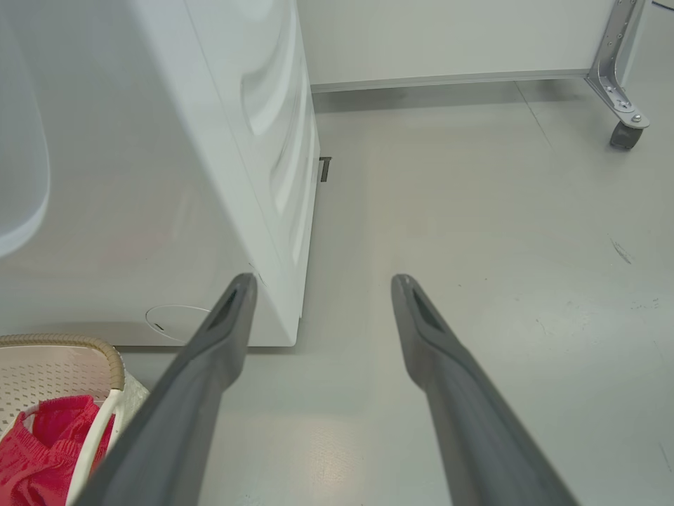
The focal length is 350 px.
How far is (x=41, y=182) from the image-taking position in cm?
22.3

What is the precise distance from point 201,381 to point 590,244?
1.922 feet

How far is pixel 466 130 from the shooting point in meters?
0.71

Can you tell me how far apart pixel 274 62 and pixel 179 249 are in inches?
8.85

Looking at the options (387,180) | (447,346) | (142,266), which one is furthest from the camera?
(387,180)

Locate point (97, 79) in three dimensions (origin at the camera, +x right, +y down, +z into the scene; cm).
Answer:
(-12.0, -8.7, 15.9)

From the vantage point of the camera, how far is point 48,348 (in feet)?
1.04

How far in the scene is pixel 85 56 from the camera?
15.0 cm

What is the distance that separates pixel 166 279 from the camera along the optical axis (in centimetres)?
29.7

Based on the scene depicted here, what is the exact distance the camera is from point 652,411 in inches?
14.30

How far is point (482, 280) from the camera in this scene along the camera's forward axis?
18.99 inches

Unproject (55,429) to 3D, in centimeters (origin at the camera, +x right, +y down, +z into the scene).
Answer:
(-30.9, 19.4, 34.3)

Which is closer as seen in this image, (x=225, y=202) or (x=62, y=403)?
(x=225, y=202)

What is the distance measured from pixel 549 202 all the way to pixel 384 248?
0.28 metres

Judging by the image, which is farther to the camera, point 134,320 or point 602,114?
point 602,114

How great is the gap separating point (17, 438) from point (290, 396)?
283 mm

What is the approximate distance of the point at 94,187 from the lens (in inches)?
8.38

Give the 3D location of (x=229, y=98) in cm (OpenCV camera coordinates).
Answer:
(-7.6, -10.8, 23.5)

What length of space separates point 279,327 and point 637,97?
0.88m

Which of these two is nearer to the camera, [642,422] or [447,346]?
[447,346]

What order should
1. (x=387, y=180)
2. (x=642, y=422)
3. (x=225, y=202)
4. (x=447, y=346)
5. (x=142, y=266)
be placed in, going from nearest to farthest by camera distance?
(x=447, y=346)
(x=225, y=202)
(x=142, y=266)
(x=642, y=422)
(x=387, y=180)

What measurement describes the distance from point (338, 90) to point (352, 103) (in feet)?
0.27

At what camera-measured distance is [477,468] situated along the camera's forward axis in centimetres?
6.0
